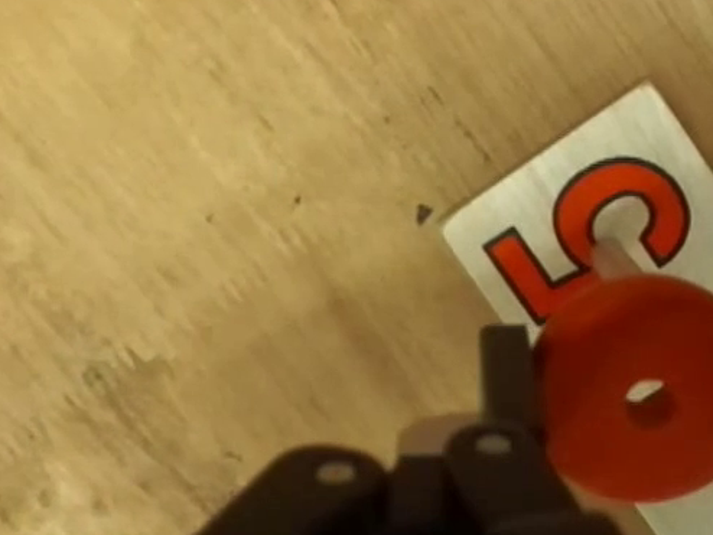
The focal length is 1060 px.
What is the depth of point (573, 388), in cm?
16.1
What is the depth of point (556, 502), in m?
0.114
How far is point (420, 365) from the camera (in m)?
0.240
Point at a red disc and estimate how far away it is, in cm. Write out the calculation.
Pixel: (627, 330)
Endpoints: (590, 492), (699, 285)
Size in the image = √((699 − 590)² + (492 − 285)²) = 234 px
Physical size ≈ 3.6 cm
Distance = focal length × physical size ÷ size in the image = 1060 × 3.6 ÷ 234 = 16.3 cm
